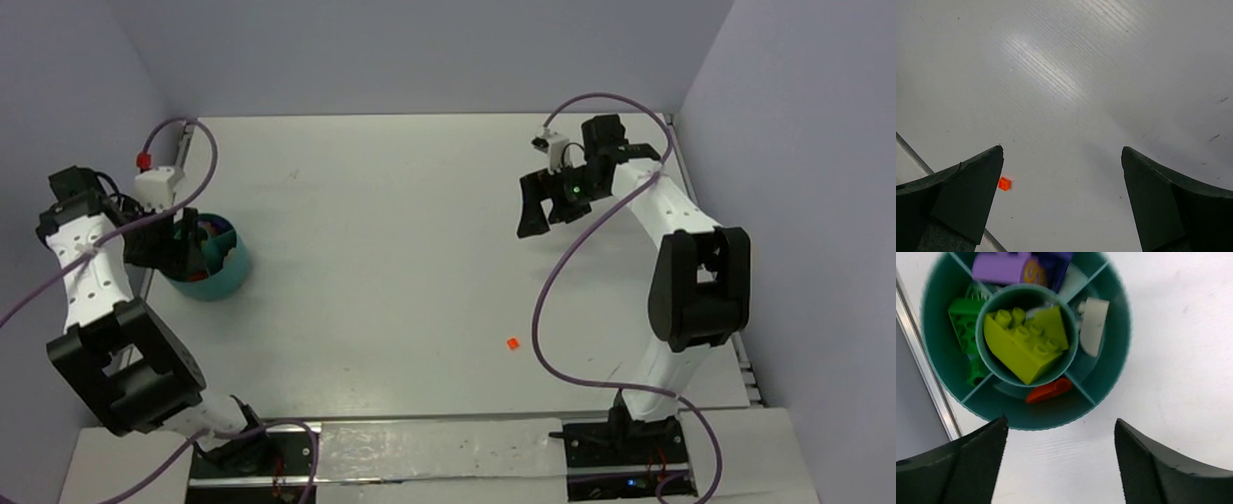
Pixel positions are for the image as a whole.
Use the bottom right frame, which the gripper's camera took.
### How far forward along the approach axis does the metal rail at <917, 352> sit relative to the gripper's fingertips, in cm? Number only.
12.6

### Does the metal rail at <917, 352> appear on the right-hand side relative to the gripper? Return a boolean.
false

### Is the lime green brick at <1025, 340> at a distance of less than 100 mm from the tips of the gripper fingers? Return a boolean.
true

